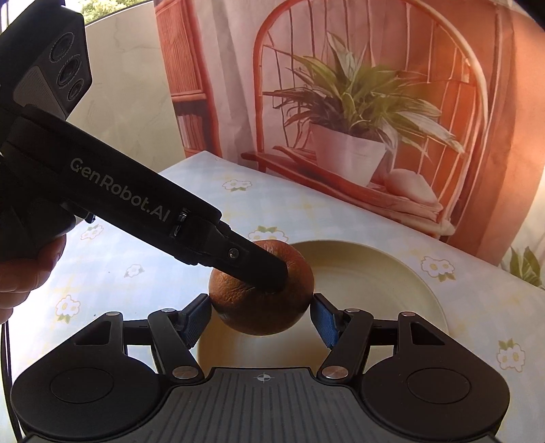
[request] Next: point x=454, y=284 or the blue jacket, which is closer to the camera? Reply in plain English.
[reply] I can't find the blue jacket in this picture.
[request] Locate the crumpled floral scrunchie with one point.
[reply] I'd need a view that shows the crumpled floral scrunchie, and this one doesn't.
